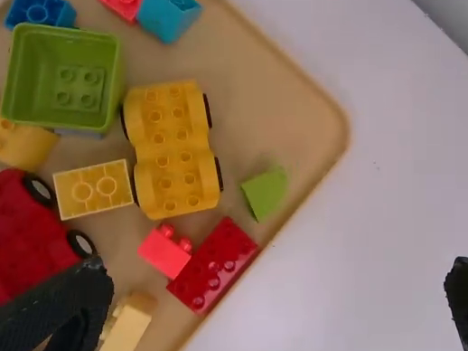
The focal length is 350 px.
(1) If the robot exchanged the positions of the dark red brick near x=213, y=265 and the yellow brick near x=93, y=190, would the yellow brick near x=93, y=190 appear on the left or right of the dark red brick near x=213, y=265? Format: JSON
Solution: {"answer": "right"}
(2) Tracing a straight line with your finger from the dark red brick near x=213, y=265 toward the yellow brick near x=93, y=190, do you move right or left? Format: JSON
Solution: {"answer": "left"}
